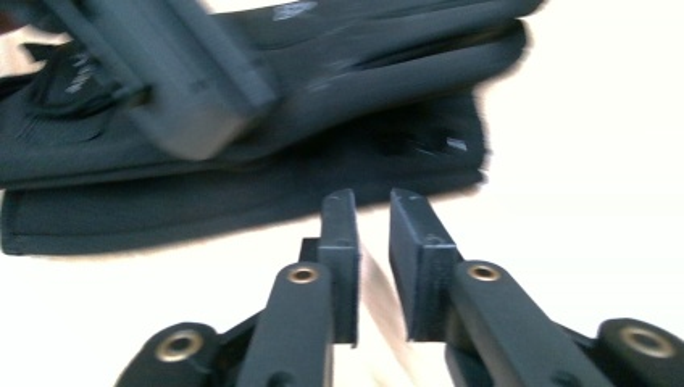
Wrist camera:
Is point x=333, y=228 located more distant from the camera compared to point x=294, y=310?
yes
What's the z-distance of point x=275, y=362 from the camera?
About 50 mm from the camera.
What's the camera's distance to point x=415, y=310?
It's roughly 77 mm from the lens.
